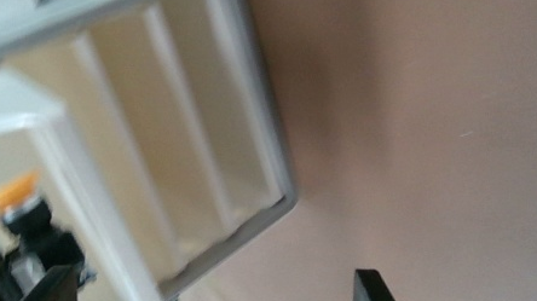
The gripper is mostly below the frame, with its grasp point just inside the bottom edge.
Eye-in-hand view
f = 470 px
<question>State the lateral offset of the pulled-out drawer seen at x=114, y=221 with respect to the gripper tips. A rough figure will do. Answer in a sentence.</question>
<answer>The sideways correction needed to align the end effector with the pulled-out drawer seen at x=114, y=221 is 0.08 m left.</answer>
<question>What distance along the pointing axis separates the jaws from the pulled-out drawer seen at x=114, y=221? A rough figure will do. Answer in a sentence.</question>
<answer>Projected onto the approach axis, the distance from the fingertips to the pulled-out drawer seen at x=114, y=221 comes to 0.14 m.</answer>
